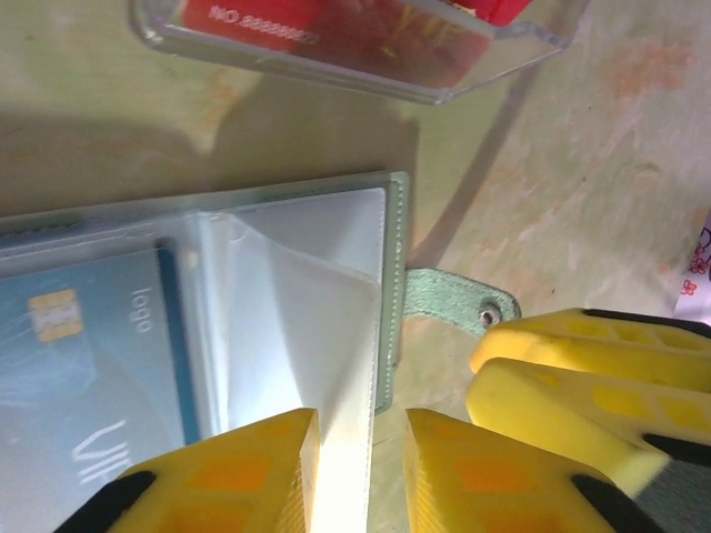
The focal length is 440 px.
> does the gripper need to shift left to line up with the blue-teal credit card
Yep.
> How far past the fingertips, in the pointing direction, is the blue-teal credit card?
0.7 centimetres.
